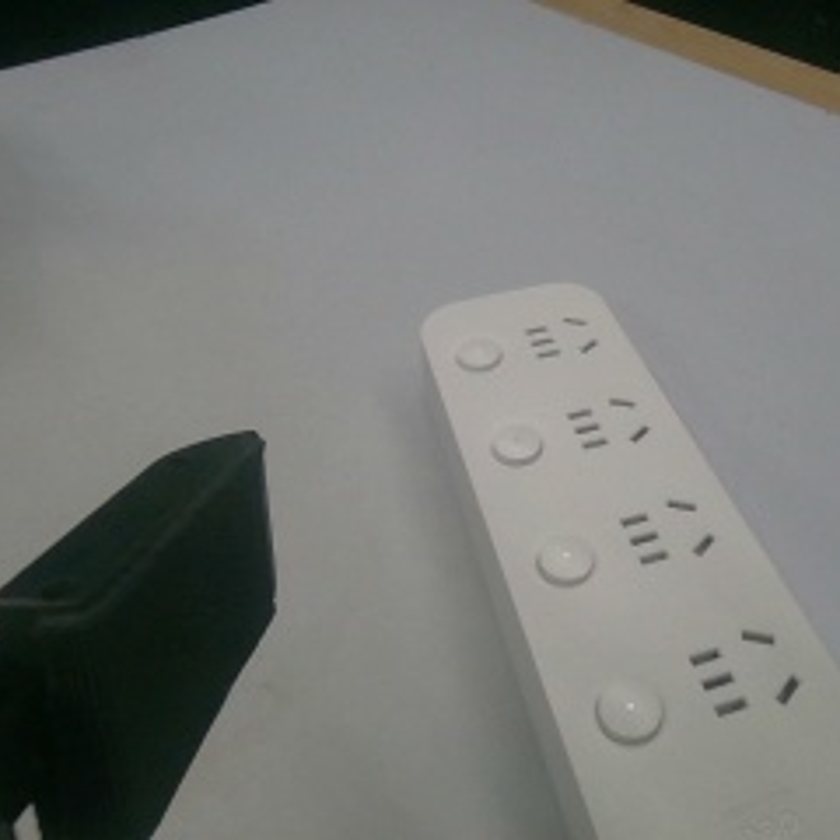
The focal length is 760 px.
Query: Would the round white button at (631, 708) go between two walls 1 inch apart? Reply YES or NO.
Result: YES
Query: Compute the depth of the power strip in camera coordinates. Round it. Tell me briefly.
Result: About 7 inches.
